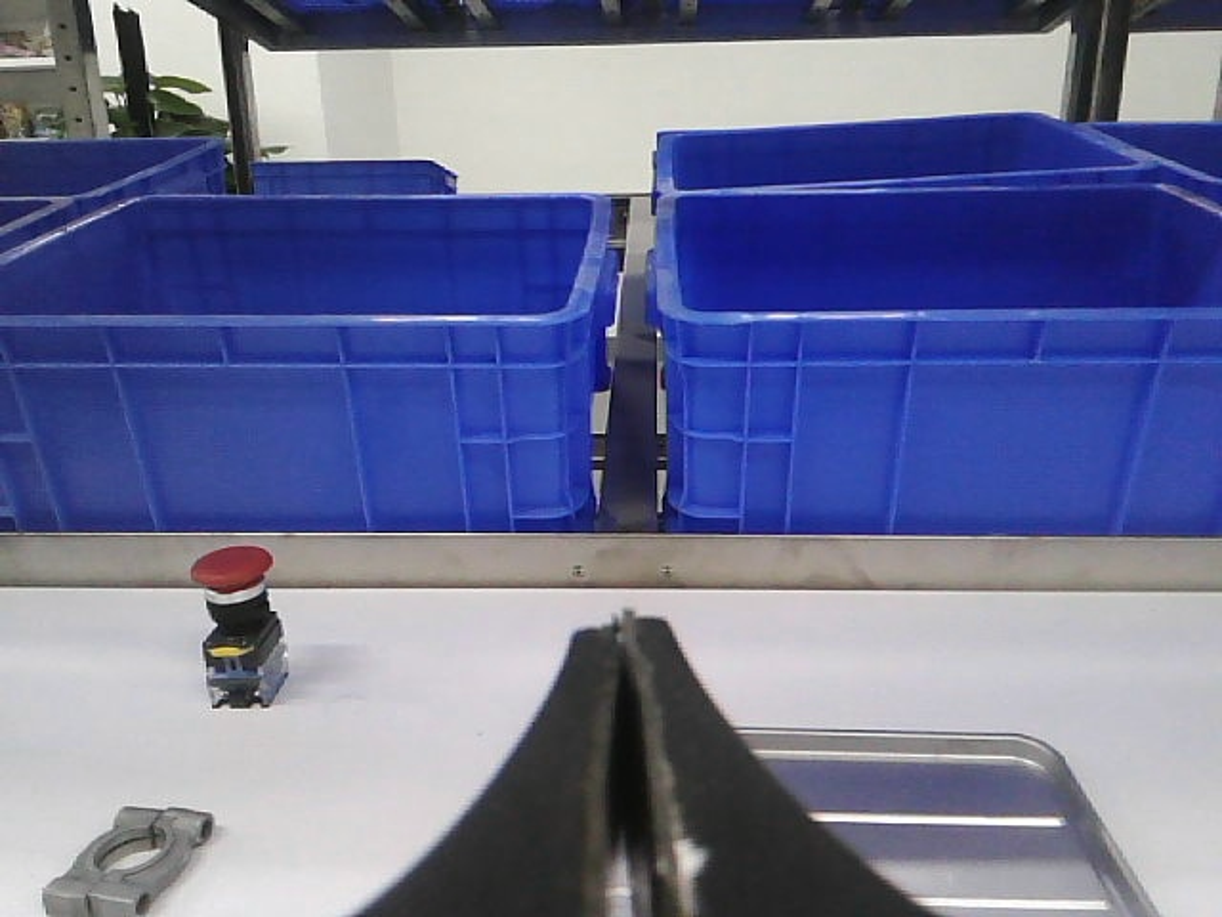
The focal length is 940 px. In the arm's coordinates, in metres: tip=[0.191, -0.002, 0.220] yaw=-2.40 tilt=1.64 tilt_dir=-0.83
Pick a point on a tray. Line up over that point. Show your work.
Tray: pixel (934, 814)
Spot straight below the gripper: below the image
Offset right in the image ≈ 0.118 m
Offset up in the image ≈ 0.231 m
Image right, in the arm's axes = (cos(yaw), sin(yaw)) = (cos(-2.40), sin(-2.40)) = (-0.737, -0.675)
Image up, in the arm's axes = (-sin(yaw), cos(yaw)) = (0.675, -0.737)
Move = offset right * image right + offset up * image up = 0.118 * (-0.737, -0.675) + 0.231 * (0.675, -0.737) = (0.069, -0.250) m
New position = tip + move = (0.191, -0.002) + (0.069, -0.250) = (0.260, -0.252) m
Distance to move = sqrt(0.069^2 + (-0.250)^2) = 0.259 m
Lined up already (within 0.02 m)? 0.259 >= 0.02, so no
